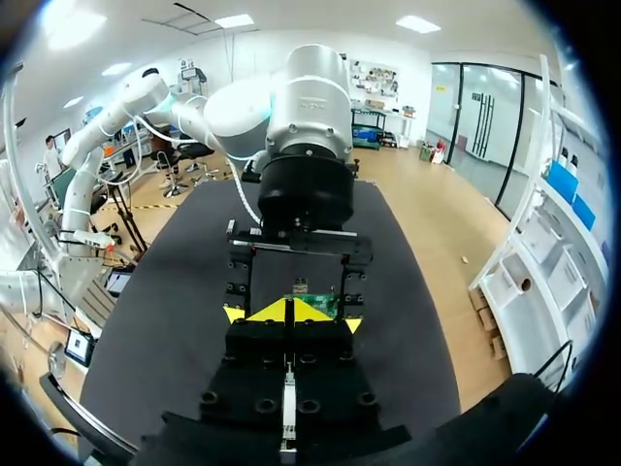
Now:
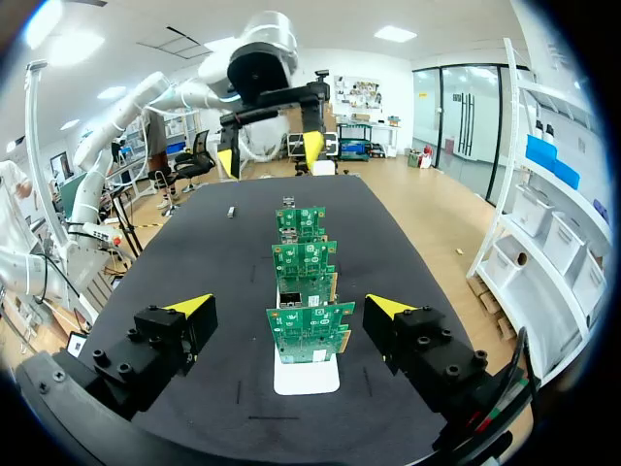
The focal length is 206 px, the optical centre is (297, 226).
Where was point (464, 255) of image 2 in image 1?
[468, 265]
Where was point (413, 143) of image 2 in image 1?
[426, 135]
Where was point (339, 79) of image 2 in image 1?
[355, 63]
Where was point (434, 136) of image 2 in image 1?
[448, 131]
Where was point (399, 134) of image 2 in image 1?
[412, 125]
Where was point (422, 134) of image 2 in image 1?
[436, 127]
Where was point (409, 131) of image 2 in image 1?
[424, 123]
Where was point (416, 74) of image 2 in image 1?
[435, 66]
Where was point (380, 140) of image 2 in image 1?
[393, 129]
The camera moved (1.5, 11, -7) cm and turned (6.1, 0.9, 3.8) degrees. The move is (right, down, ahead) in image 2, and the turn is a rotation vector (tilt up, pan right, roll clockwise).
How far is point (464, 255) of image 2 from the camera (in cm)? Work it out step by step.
In image 1: (468, 265)
Lens distortion: too large to triangulate
Estimated depth ~ 134.6 cm
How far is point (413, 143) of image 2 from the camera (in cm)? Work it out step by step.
In image 1: (426, 135)
Lens distortion: too large to triangulate
Estimated depth ~ 403.5 cm
